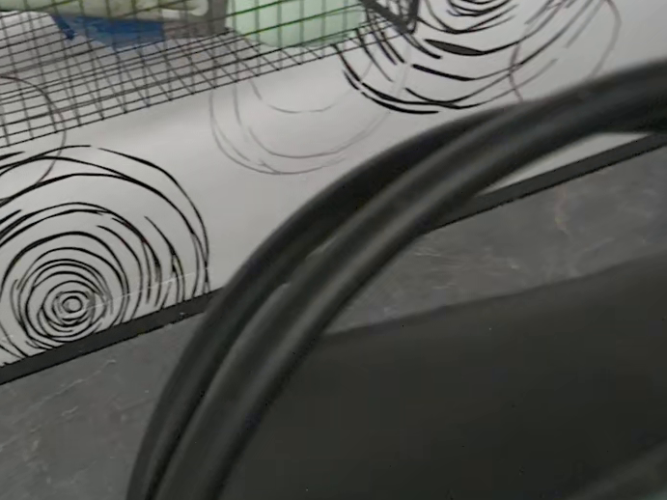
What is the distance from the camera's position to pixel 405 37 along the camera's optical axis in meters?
0.641

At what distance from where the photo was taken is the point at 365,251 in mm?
75

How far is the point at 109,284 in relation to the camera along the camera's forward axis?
629 mm

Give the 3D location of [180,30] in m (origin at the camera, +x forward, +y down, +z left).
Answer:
(0.335, -0.111, 0.083)

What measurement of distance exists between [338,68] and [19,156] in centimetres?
30.6

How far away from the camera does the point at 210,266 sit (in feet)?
2.230

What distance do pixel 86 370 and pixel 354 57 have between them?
0.375 m

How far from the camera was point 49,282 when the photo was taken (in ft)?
1.948

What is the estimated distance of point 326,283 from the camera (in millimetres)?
75

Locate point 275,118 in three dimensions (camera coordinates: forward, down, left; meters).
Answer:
(0.621, -0.118, 0.059)

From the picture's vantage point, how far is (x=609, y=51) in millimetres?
776

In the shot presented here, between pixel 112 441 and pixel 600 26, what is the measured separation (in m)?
0.618

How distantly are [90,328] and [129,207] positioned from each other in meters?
0.137

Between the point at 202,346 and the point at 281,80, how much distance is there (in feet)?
1.767

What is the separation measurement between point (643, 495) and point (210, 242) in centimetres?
61.5

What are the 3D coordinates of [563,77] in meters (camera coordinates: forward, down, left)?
(0.766, -0.174, -0.227)

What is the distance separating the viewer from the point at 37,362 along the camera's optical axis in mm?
607

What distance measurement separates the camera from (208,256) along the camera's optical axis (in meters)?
0.672
